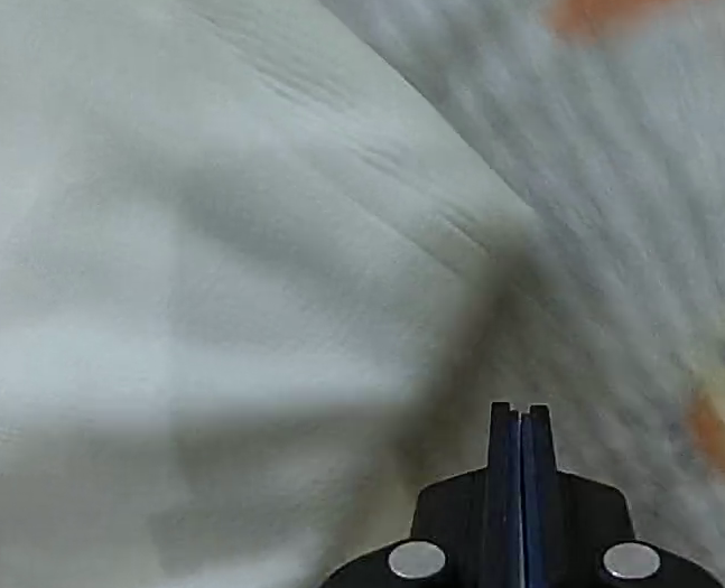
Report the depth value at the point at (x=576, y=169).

About 6.5 inches.

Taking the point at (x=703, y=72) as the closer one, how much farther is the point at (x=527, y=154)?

About 0.9 inches.

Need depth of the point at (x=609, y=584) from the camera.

About 2.9 inches.

